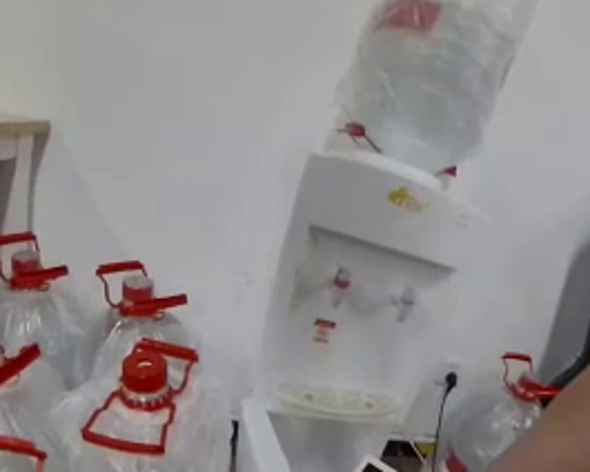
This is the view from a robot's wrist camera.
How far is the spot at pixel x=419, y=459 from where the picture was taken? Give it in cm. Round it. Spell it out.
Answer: eighty-one centimetres
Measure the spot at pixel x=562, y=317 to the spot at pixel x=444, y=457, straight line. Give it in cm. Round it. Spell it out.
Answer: fifty-three centimetres
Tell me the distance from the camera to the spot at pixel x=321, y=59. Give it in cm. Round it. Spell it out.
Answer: seventy centimetres
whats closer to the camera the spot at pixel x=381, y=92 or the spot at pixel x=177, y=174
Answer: the spot at pixel x=381, y=92
